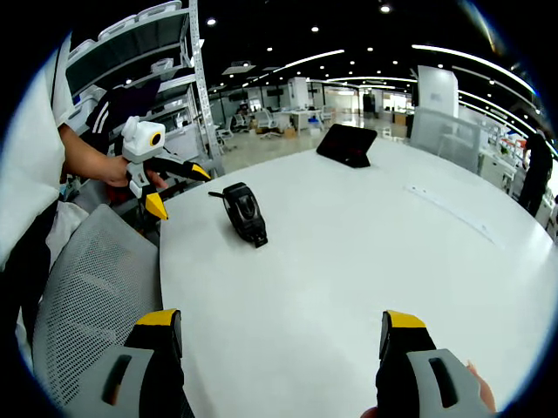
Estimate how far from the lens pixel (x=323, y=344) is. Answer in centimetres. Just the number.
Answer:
16
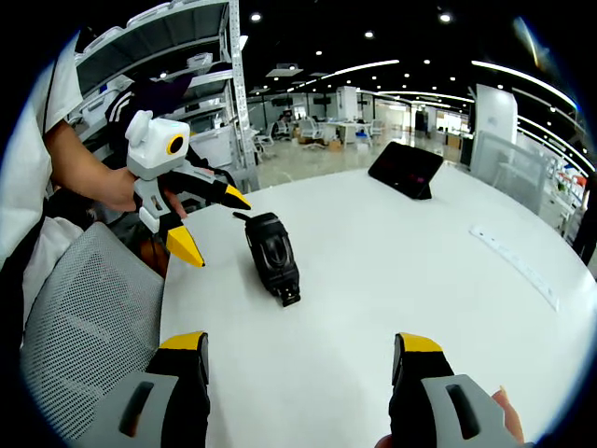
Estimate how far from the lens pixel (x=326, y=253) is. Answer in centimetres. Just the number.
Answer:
31
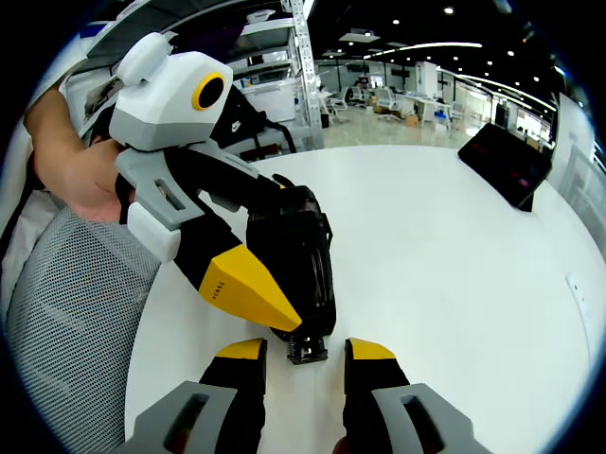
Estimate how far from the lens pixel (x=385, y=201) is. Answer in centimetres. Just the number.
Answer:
26
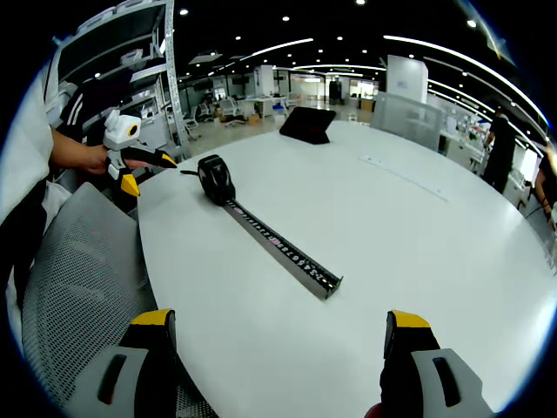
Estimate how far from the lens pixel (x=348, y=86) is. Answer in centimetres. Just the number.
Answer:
442
